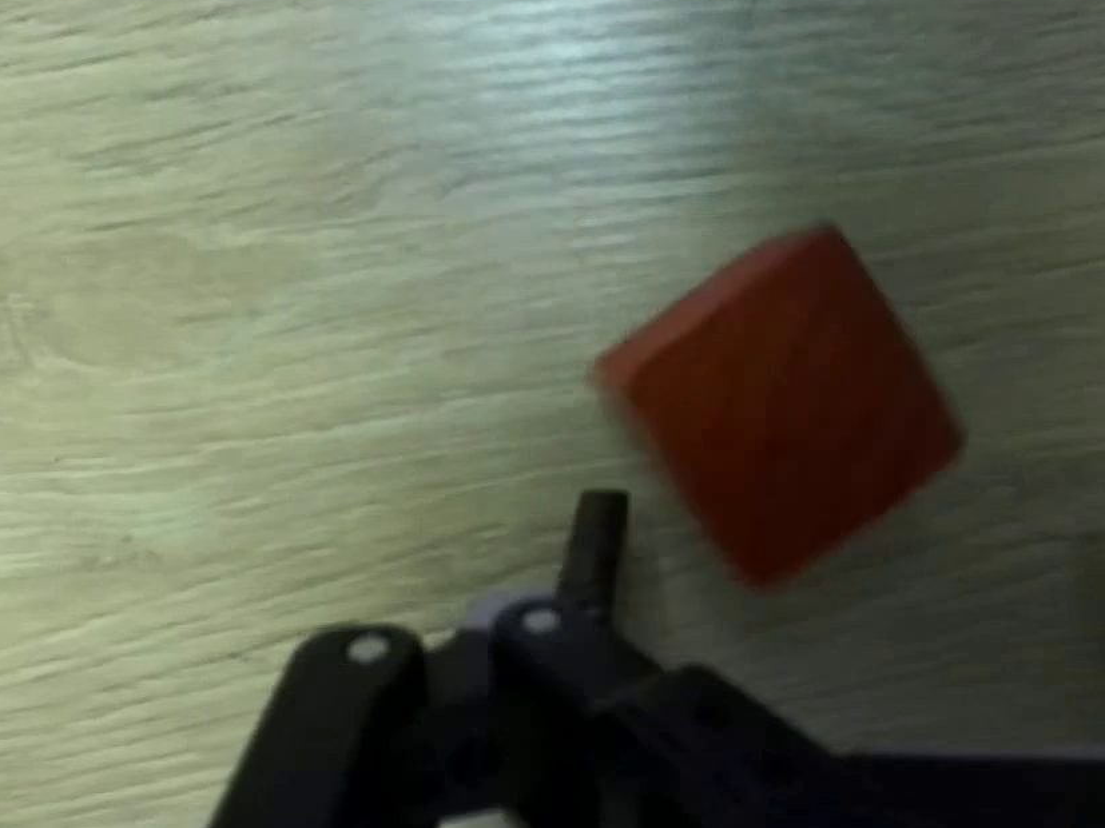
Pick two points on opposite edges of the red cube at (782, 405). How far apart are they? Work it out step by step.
Real span ≈ 4.3 cm
Endpoints: (673, 483), (901, 322)
Span in the image = √((901 - 673)² + (483 - 322)²) = 279 px
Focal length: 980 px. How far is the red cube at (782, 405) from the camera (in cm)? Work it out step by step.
Distance from the camera = focal length · real span / span in the image = 980 · 4.3 / 279 = 15.1 cm
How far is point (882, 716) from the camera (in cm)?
18.9
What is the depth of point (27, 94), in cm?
16.5
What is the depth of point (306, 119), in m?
0.17
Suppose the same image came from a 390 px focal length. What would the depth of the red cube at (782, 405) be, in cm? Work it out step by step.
Distance from the camera = focal length · real span / span in the image = 390 · 4.3 / 279 = 6.0 cm
